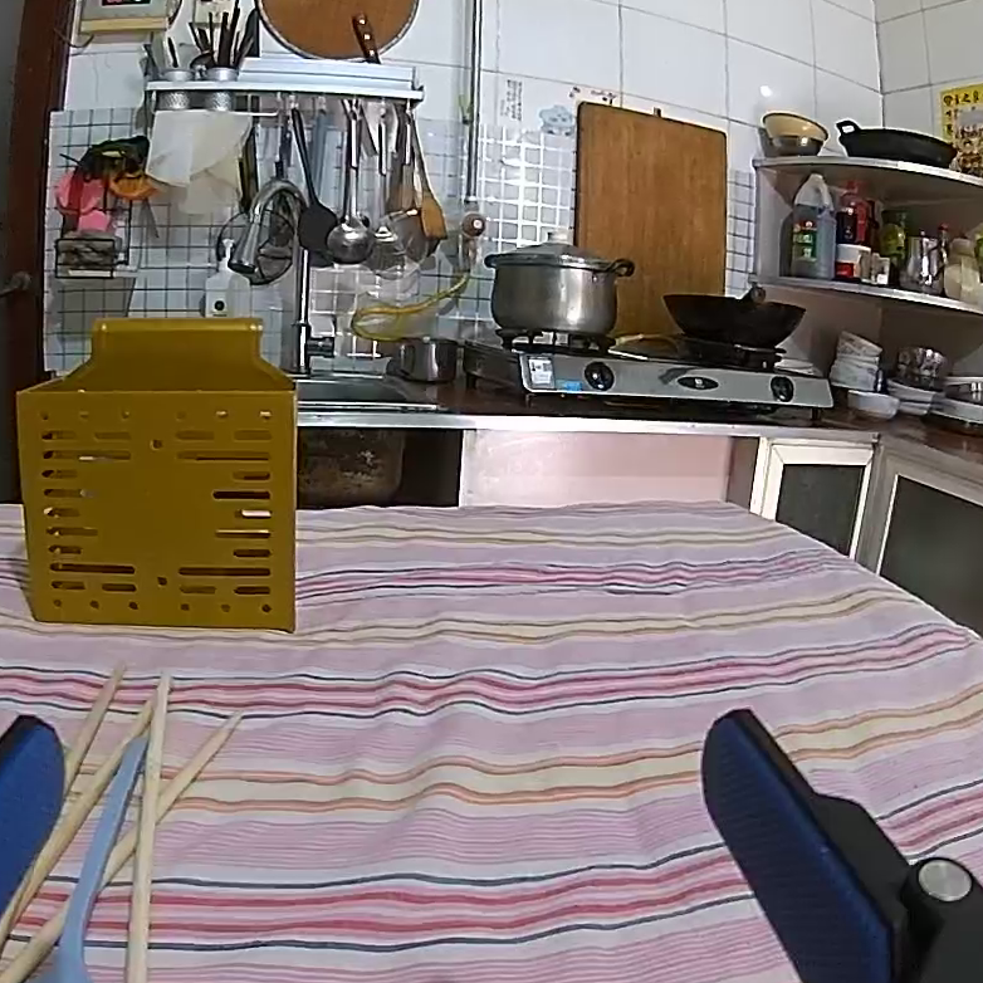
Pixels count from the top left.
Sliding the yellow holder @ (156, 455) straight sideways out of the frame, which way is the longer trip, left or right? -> Right
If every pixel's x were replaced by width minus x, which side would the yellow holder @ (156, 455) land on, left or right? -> Right
